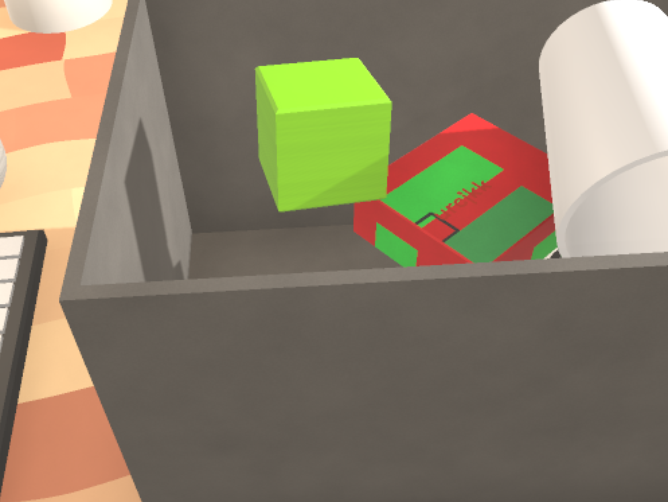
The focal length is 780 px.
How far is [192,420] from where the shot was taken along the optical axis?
28.9cm

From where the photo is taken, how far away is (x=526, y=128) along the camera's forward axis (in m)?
0.45

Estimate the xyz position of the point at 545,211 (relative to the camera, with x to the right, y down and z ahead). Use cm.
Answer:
(9.1, -1.7, 33.7)

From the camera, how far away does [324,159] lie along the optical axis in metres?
0.32

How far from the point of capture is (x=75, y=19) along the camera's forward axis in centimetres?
66.2

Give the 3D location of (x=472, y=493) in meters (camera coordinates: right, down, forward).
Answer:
(0.061, 0.107, 0.347)

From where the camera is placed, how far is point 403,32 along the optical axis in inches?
15.65

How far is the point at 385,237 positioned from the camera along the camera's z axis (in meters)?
0.35

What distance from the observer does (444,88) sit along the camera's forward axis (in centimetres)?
42.4

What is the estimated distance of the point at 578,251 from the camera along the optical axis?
1.051 feet

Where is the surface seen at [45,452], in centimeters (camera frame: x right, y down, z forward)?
(-14.5, 10.1, 38.9)

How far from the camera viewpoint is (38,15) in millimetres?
652
